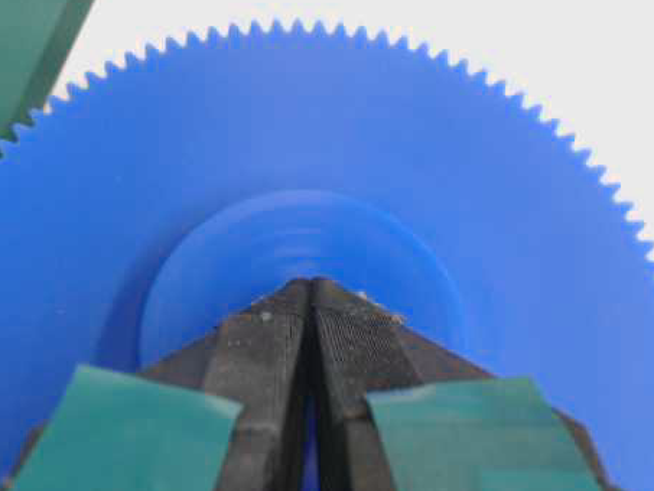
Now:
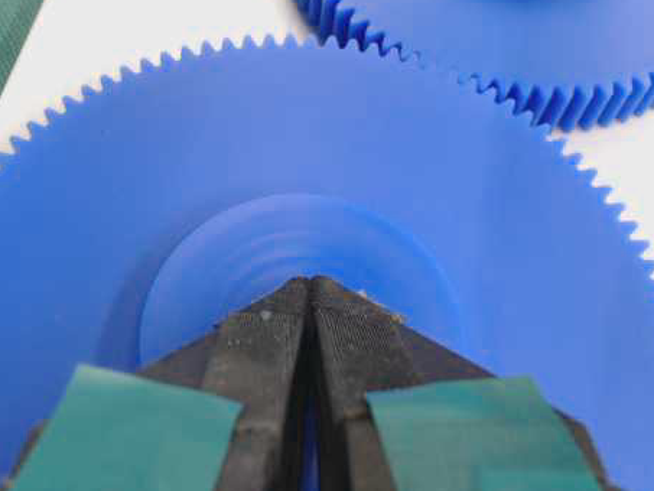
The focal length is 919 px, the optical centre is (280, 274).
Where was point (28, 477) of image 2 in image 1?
on the gripper
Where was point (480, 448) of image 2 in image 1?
on the gripper
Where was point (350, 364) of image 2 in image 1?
on the gripper
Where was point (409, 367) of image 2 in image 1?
on the gripper
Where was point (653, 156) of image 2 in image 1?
out of view
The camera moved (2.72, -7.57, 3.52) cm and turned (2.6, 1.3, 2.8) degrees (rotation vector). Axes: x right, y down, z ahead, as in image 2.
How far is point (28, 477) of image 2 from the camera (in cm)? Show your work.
Match in image 1: it moves with the camera, so can't triangulate
Depth by eye ~ 7.5 cm
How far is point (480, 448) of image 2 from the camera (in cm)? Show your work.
Match in image 1: it moves with the camera, so can't triangulate
Depth by eye ~ 8.1 cm
